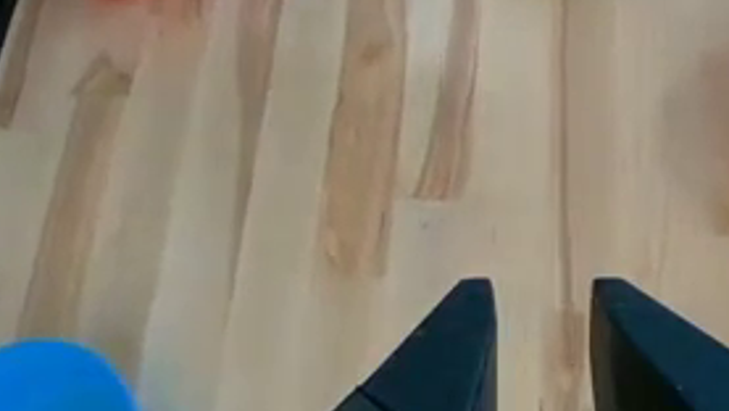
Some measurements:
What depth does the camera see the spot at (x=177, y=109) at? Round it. 56 cm.
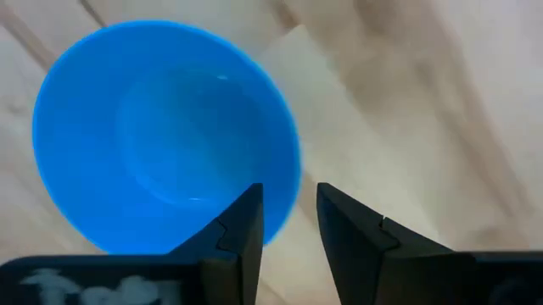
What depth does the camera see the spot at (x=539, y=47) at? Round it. 14 cm.
